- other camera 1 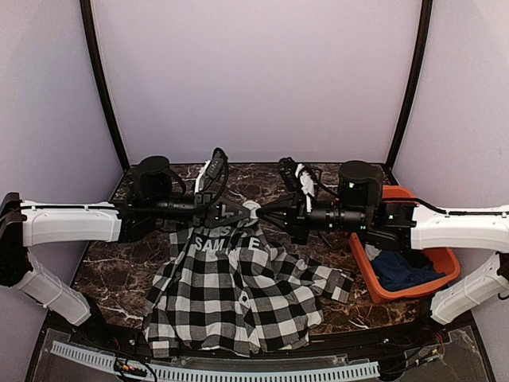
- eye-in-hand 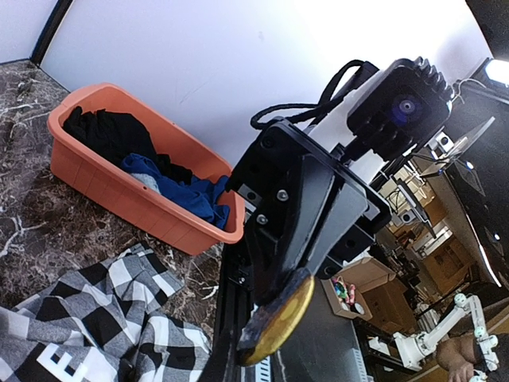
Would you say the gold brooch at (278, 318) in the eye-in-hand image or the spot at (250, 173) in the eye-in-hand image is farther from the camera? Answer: the spot at (250, 173) in the eye-in-hand image
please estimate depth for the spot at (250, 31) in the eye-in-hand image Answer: around 577 millimeters
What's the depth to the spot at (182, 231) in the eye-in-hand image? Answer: around 437 millimeters
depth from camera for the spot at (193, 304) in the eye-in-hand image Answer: around 419 millimeters
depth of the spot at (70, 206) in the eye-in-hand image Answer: around 370 millimeters
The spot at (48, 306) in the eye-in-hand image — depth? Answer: around 195 millimeters
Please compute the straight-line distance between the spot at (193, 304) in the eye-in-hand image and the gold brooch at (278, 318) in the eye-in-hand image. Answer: around 381 millimeters
